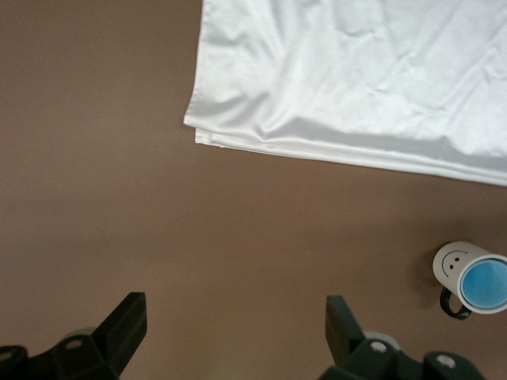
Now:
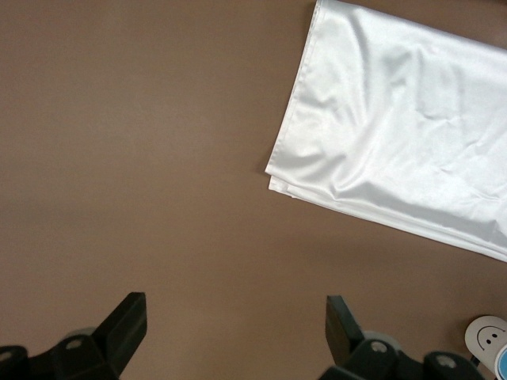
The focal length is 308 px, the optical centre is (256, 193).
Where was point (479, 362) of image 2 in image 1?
[450, 293]
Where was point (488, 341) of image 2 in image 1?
[451, 266]
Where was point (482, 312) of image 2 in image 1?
[447, 239]
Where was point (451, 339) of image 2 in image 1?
[419, 273]
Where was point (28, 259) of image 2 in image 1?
out of view
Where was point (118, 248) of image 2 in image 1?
[60, 229]
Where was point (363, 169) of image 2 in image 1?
[289, 104]
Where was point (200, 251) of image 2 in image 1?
[140, 219]
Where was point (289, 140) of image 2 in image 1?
[206, 87]
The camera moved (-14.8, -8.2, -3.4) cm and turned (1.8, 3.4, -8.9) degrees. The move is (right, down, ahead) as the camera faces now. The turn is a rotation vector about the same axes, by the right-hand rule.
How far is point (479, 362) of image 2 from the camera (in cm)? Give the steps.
Same point in image 1: (450, 293)
Lens distortion: small
Corrected for the turn = (450, 293) rotated by (-1.8, -3.4, 8.9) degrees = (410, 327)
Shift in x = 410 - 479 = -69 px
Pixels from centre = 410 - 256 = 154 px
Depth = (focal length * move right - pixels from centre * move ahead) / shift = (308 * (-14.8) - 154 * (-3.4)) / (-69) = (-4558.4 - (-523.6)) / (-69) = -4034.8 / (-69) = 58.5 cm
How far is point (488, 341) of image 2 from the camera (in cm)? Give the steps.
Same point in image 1: (451, 266)
Lens distortion: small
Corrected for the turn = (451, 266) rotated by (-1.8, -3.4, 8.9) degrees = (414, 301)
Shift in x = 414 - 488 = -74 px
Pixels from centre = 414 - 256 = 158 px
Depth = (focal length * move right - pixels from centre * move ahead) / shift = (308 * (-14.8) - 158 * (-3.4)) / (-74) = (-4558.4 - (-537.2)) / (-74) = -4021.2 / (-74) = 54.3 cm
